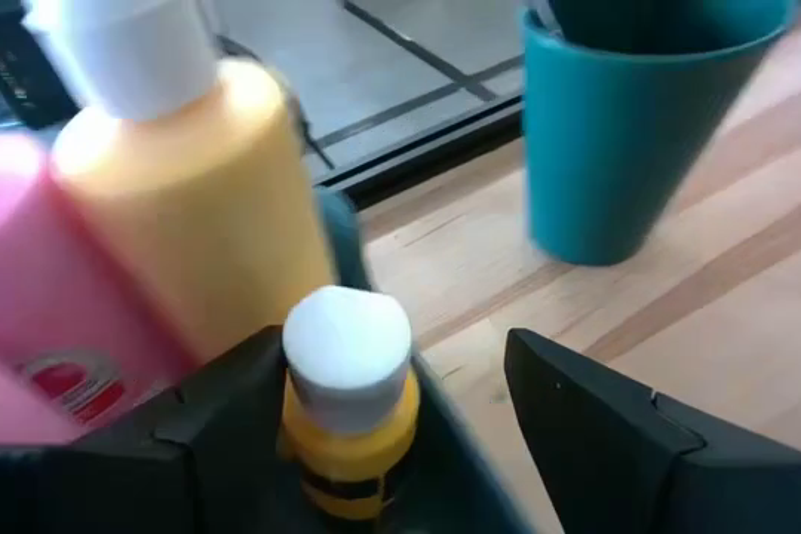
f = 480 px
Q: When the tall yellow squeeze bottle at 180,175 is moved to the white cap at 349,333, is the motion up or down in the image?
A: down
Q: Based on the image, is the white cap at 349,333 less than 0.04 m across?
A: Yes
Q: For the tall yellow squeeze bottle, the stationary target, which direction must the white cap at 349,333 be moved horizontally in the image?
A: left
